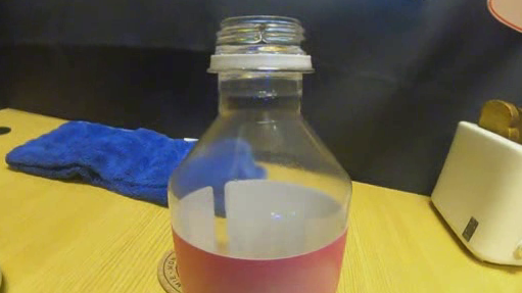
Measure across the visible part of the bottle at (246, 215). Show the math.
True size ≈ 5.4 cm
Endpoints: (171, 215), (347, 215)
Size in the image = 347 − 171 = 176 px
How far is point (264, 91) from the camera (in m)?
0.093
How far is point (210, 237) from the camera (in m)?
0.090
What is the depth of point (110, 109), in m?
0.570
